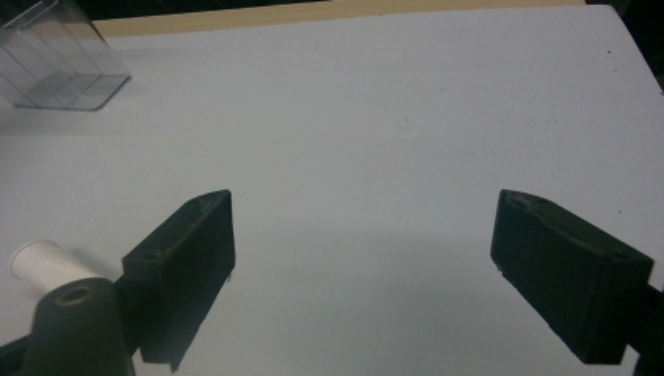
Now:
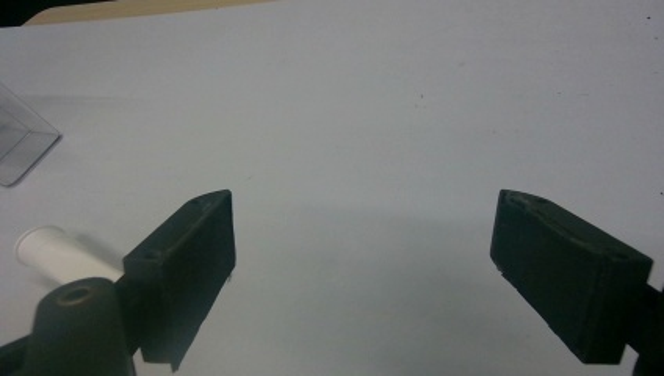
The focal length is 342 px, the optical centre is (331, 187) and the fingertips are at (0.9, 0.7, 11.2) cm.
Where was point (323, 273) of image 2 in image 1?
[320, 283]
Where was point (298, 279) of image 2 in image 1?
[295, 288]
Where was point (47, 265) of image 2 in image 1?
[41, 279]
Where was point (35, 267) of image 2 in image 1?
[29, 281]
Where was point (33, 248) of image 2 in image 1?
[28, 262]
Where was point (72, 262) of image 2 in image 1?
[66, 276]
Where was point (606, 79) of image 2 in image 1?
[574, 106]
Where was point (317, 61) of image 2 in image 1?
[309, 81]
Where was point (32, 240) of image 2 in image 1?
[27, 254]
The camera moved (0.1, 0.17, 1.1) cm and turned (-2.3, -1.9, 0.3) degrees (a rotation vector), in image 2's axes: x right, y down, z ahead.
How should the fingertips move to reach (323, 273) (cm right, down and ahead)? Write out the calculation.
Same point in image 1: (320, 283)
Lens distortion: small
With the camera's turn undone = (320, 283) rotated by (2.3, 1.9, -0.3) degrees = (332, 268)
Parallax in x = 332 − 323 = 9 px, too small to triangulate
Depth ≈ 17.4 cm
Right of the camera = (x − centre x) × depth / focal length = (323 − 331) × 17.4 / 342 = -0.4 cm
Down from the camera = (y − centre y) × depth / focal length = (273 − 187) × 17.4 / 342 = 4.4 cm
Offset = (right, down, depth) − fingertips = (-0.4, 4.4, 17.4) − (0.9, 0.7, 11.2) = (-1.3, 3.7, 6.2) cm
Between the fingers? no
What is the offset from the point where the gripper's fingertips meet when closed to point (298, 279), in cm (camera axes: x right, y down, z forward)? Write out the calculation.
Same point in image 1: (295, 288)
Lens distortion: small
With the camera's turn undone = (295, 288) rotated by (2.3, 1.9, -0.3) degrees = (307, 273)
Parallax in x = 307 − 298 = 9 px, too small to triangulate
Depth ≈ 17.5 cm
Right of the camera = (x − centre x) × depth / focal length = (298 − 331) × 17.5 / 342 = -1.7 cm
Down from the camera = (y − centre y) × depth / focal length = (279 − 187) × 17.5 / 342 = 4.7 cm
Offset = (right, down, depth) − fingertips = (-1.7, 4.7, 17.5) − (0.9, 0.7, 11.2) = (-2.6, 4.0, 6.3) cm
Between the fingers? no
